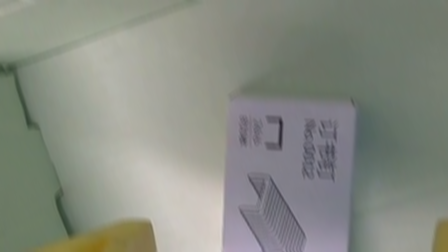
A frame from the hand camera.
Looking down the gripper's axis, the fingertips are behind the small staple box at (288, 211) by 0.02 metres.
